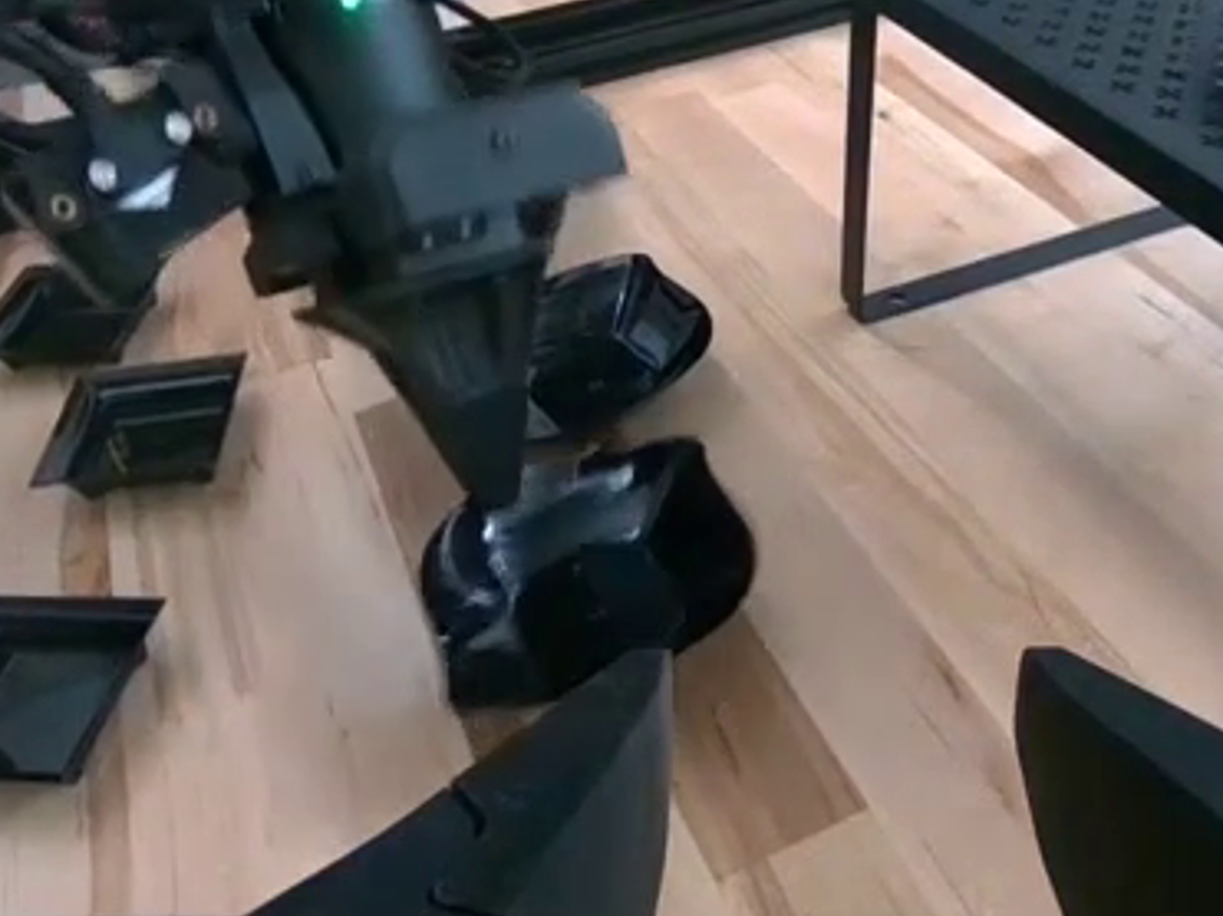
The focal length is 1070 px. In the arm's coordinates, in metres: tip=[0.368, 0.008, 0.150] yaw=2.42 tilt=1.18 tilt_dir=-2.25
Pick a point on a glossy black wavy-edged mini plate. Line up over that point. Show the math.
Glossy black wavy-edged mini plate: pixel (1, 706)
Spot straight below the gripper: below the image
Gap right in the image ≈ -0.240 m
Gap up in the image ≈ 0.111 m
Image right, in the arm's axes = (cos(yaw), sin(yaw)) = (cos(2.42), sin(2.42)) = (-0.751, 0.661)
Image up, in the arm's axes = (-sin(yaw), cos(yaw)) = (-0.661, -0.751)
Move = gap right · image right + gap up · image up = -0.240 · (-0.751, 0.661) + 0.111 · (-0.661, -0.751) = (0.107, -0.242) m
Goal = tip + move = (0.368, 0.008) + (0.107, -0.242) = (0.475, -0.234) m
Length of the move = √(0.107² + (-0.242)²) = 0.265 m
Lined up to begin with (within 0.02 m)? 0.265 ≥ 0.02, so no
